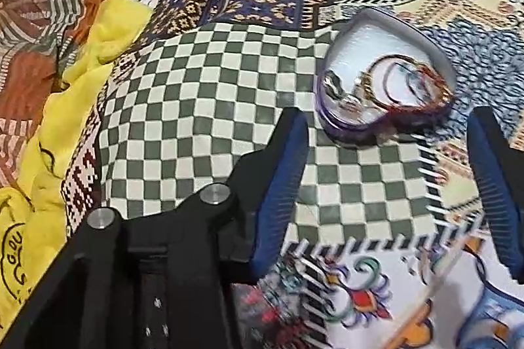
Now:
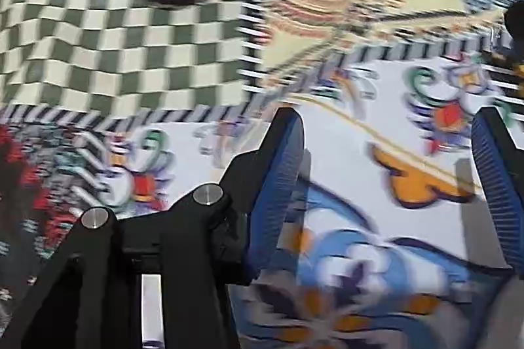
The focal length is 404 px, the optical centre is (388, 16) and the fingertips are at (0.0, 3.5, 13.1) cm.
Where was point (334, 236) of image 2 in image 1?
out of view
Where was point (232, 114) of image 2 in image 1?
[427, 243]
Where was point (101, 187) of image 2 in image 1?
[325, 302]
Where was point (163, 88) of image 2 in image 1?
[363, 220]
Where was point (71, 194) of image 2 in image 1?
[302, 310]
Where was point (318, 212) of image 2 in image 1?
[512, 313]
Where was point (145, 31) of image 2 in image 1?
[337, 169]
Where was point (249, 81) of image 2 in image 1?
[437, 216]
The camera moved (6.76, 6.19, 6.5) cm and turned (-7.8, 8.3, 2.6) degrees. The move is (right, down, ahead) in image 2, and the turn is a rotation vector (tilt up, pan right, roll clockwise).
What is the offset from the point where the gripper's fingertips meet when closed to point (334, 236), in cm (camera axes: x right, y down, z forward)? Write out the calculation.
Same point in image 1: out of view, so can't triangulate
Estimated depth: about 11.5 cm
Right of the camera: about -1.8 cm
Down from the camera: about 7.1 cm
Offset = (right, down, depth) - fingertips = (-1.8, 7.1, 11.5) - (0.0, 3.5, 13.1) = (-1.8, 3.6, -1.6) cm
Between the fingers? no
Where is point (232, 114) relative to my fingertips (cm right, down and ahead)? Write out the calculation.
Same point in image 1: (427, 243)
Lens distortion: too large to triangulate
Estimated depth: about 17.0 cm
Right of the camera: about -7.1 cm
Down from the camera: about 4.5 cm
Offset = (right, down, depth) - fingertips = (-7.1, 4.5, 17.0) - (0.0, 3.5, 13.1) = (-7.1, 1.0, 3.9) cm
Between the fingers? no
